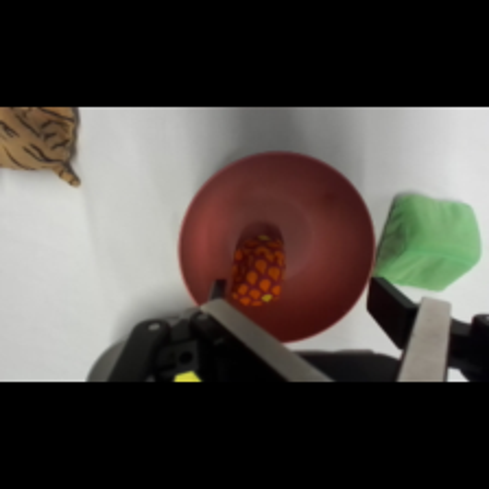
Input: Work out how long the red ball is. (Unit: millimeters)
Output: Approximately 72 millimetres.
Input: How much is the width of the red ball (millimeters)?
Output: Approximately 49 millimetres.
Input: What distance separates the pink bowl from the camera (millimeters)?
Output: Approximately 268 millimetres.
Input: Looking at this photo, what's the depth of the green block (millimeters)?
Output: Approximately 241 millimetres.
